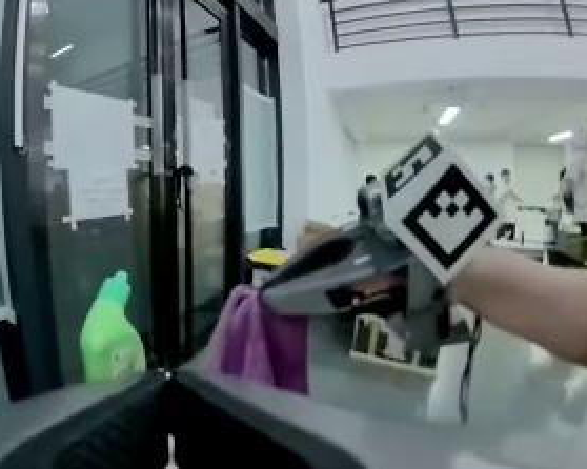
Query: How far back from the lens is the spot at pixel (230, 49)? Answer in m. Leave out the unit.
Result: 2.173
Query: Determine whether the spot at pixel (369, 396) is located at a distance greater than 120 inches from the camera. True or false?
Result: false
